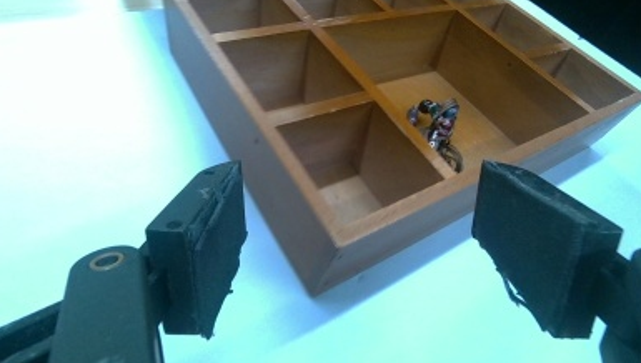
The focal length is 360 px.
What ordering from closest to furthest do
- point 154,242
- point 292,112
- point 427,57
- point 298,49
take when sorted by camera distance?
1. point 154,242
2. point 292,112
3. point 298,49
4. point 427,57

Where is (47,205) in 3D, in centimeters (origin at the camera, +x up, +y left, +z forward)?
(-1.1, 12.6, 16.6)

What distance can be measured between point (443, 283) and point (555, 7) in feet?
3.589

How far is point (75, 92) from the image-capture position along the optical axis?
0.696 feet

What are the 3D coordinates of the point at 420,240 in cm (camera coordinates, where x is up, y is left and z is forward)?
(-3.2, -5.3, 19.3)

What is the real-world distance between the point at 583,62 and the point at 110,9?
0.372 metres

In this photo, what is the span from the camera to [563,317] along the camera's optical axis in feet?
0.240

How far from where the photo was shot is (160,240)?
6.9cm

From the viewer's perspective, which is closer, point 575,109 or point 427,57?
point 575,109

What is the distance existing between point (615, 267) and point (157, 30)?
0.964 ft

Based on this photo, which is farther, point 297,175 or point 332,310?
point 332,310

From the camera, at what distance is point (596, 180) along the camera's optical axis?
0.255 meters

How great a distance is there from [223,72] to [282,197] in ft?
0.215

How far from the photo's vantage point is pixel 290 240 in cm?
16.2

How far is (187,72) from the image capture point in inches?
8.81

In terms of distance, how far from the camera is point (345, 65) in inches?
7.50

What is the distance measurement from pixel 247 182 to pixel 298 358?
0.089 metres

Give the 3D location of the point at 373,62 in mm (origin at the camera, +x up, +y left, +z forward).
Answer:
(85, -38, 255)

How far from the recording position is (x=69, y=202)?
6.66 inches

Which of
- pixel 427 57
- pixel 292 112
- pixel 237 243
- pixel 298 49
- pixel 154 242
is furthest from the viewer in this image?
pixel 427 57

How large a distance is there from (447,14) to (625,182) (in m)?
0.180

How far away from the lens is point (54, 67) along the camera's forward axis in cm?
22.1

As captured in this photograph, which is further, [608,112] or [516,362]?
[608,112]
